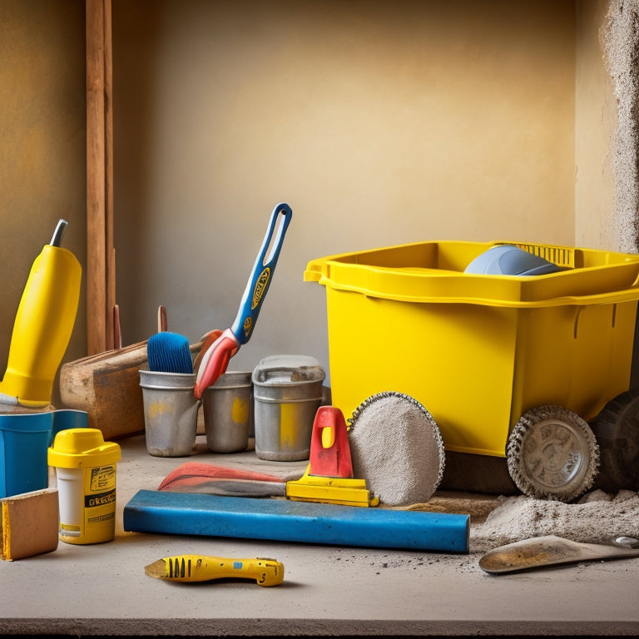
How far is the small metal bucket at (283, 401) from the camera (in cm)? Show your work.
Edge pixels: (288, 355), (288, 461)
Real size across the line of sight ≈ 34.9 cm
Size in pixels = 461 − 355 = 106 px
Focal length ≈ 890 px
Distance from the camera = focal length × real size ÷ size in pixels = 890 × 34.9 ÷ 106 = 293.0 cm
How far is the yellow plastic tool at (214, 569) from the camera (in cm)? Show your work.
Edge pixels: (145, 567), (284, 572)
Real size across the line of sight ≈ 28.3 cm
Size in pixels = √((284 − 145)² + (572 − 567)²) = 139 px
Distance from the camera = focal length × real size ÷ size in pixels = 890 × 28.3 ÷ 139 = 181.2 cm
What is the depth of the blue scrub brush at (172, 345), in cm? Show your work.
Edge pixels: (163, 306), (163, 372)
Real size across the line of sight ≈ 21.5 cm
Size in pixels = 372 − 306 = 66 px
Distance from the camera = focal length × real size ÷ size in pixels = 890 × 21.5 ÷ 66 = 289.9 cm
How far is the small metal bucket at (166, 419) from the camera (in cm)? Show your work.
Edge pixels: (168, 372), (176, 457)
Real size across the line of sight ≈ 27.9 cm
Size in pixels = √((176 − 168)² + (457 − 372)²) = 85 px
Distance from the camera = focal length × real size ÷ size in pixels = 890 × 27.9 ÷ 85 = 292.1 cm
